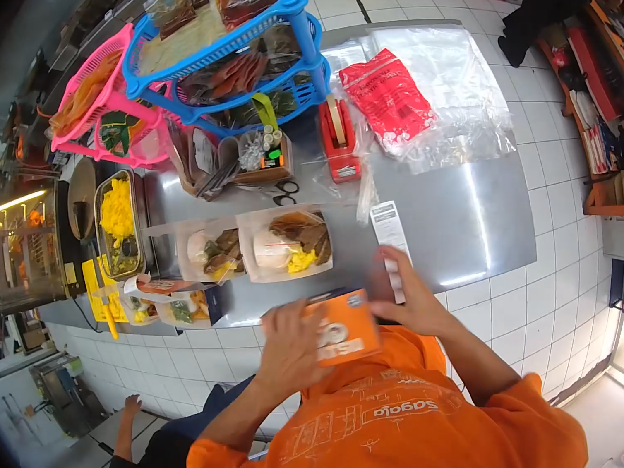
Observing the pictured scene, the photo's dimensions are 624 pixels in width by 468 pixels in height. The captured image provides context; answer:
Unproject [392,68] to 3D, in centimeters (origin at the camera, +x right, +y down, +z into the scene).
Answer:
(16.6, -35.4, 43.9)

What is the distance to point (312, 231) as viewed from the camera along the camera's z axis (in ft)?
1.69

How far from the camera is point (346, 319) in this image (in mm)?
358

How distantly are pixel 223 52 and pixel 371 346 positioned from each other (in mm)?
449

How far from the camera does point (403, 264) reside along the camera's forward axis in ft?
1.18

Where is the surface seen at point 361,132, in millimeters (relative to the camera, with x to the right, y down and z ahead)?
(95, -200, 464)

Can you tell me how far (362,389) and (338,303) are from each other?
0.14m

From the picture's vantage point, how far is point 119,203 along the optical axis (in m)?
0.59

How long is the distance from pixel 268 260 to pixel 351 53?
49.6cm

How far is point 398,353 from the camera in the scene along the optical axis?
0.44m

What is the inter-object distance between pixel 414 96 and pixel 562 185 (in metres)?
1.62

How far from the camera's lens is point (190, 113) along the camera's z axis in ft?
1.17

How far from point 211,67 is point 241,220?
311mm

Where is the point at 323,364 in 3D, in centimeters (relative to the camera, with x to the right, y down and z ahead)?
(1.5, 20.0, 35.4)

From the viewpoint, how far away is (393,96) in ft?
1.46

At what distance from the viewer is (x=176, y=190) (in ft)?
2.07

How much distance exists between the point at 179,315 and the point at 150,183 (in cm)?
39.3

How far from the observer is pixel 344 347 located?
1.174ft
